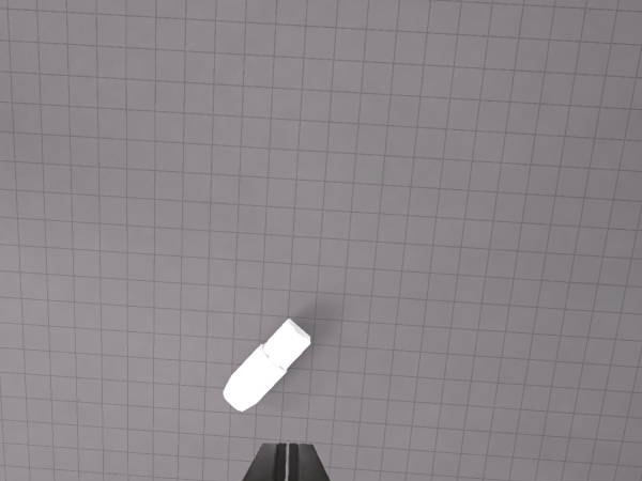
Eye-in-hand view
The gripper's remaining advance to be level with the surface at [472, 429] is fifty-two millimetres.
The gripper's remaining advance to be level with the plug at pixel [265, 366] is forty-two millimetres.
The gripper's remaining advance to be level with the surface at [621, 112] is forty-seven millimetres.
